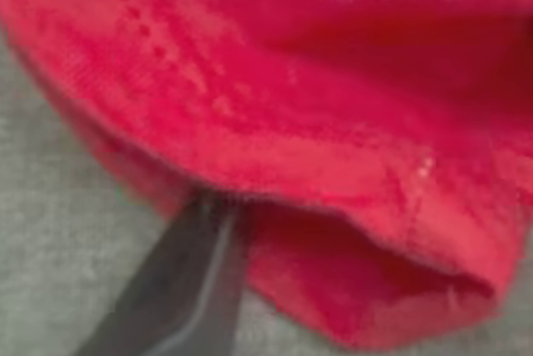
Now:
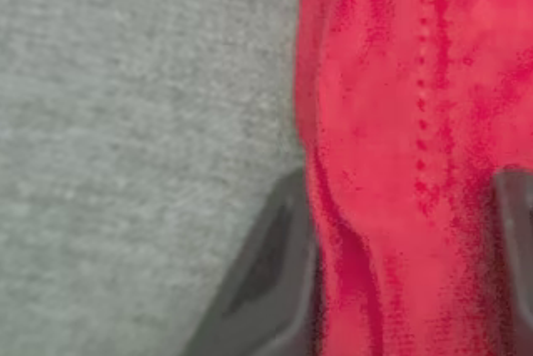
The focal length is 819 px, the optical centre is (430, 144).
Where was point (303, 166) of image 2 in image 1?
moved
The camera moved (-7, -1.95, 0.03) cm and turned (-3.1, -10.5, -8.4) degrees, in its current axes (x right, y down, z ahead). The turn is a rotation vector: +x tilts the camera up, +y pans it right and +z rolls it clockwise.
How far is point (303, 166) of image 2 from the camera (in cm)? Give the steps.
Match in image 1: it moved, so can't triangulate
Estimated depth: about 10.1 cm
